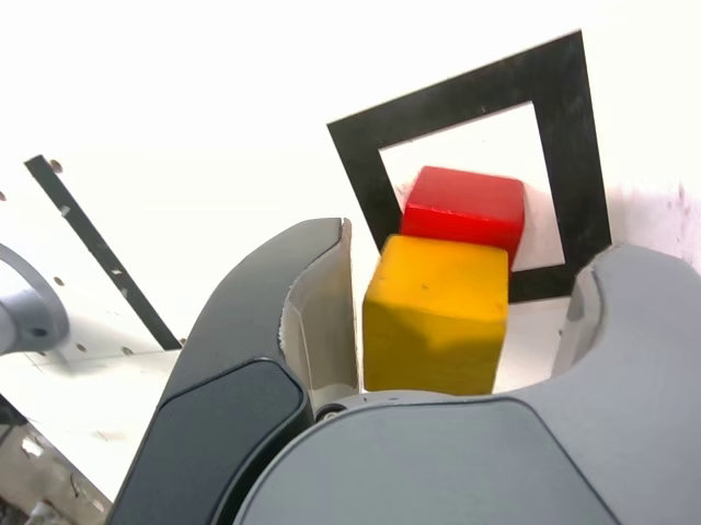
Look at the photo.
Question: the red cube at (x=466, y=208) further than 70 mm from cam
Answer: yep

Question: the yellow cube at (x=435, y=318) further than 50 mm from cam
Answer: yep

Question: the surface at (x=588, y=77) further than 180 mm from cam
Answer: nope

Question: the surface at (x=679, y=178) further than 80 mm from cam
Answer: yep

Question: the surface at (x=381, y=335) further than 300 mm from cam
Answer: nope

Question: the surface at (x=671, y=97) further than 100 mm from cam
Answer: yep

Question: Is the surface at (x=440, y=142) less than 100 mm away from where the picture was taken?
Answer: nope

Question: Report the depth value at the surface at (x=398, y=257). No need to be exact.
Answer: 138 mm

